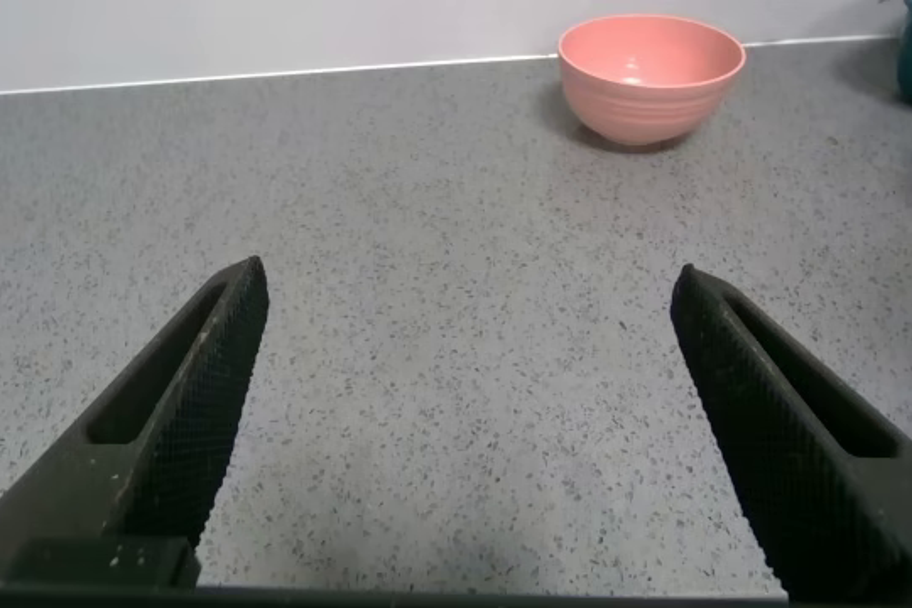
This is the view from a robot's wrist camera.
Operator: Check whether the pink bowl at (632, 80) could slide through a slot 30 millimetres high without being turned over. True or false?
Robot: False
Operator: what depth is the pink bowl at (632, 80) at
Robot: 514 millimetres
